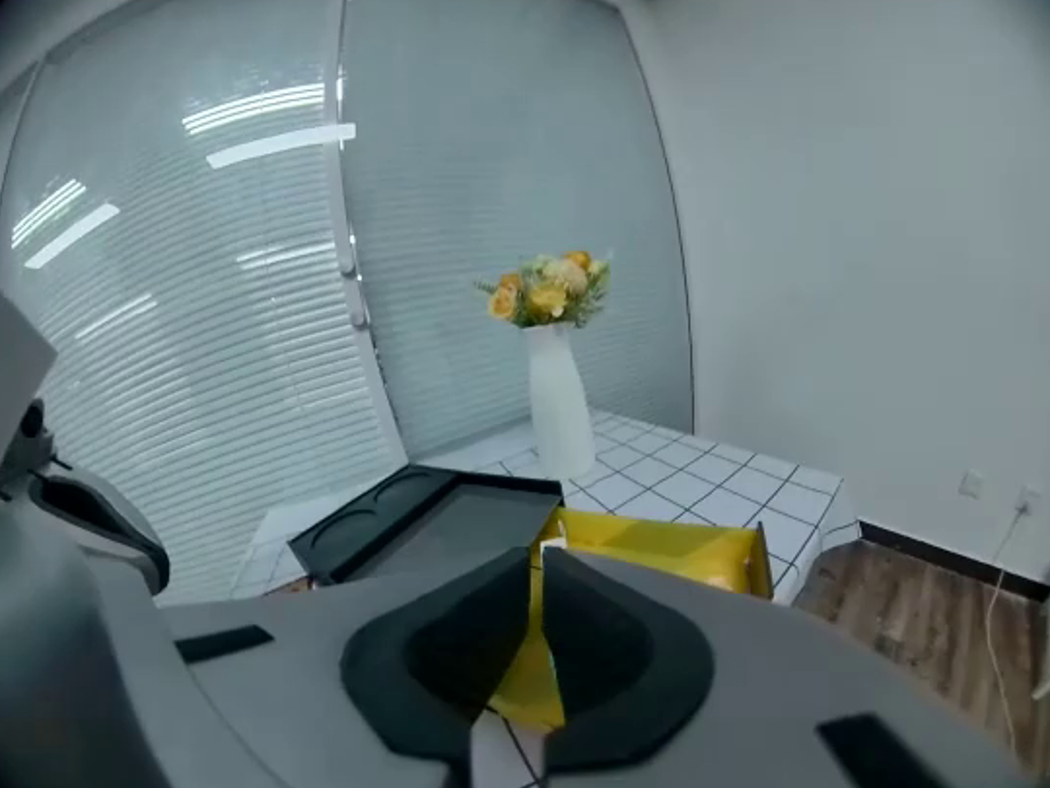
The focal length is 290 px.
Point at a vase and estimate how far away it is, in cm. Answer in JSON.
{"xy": [557, 392], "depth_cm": 42.8}
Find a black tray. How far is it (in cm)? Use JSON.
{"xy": [345, 539], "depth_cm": 26.5}
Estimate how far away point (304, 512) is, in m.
0.49
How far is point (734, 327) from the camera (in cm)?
96.9
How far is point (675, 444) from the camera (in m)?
0.49
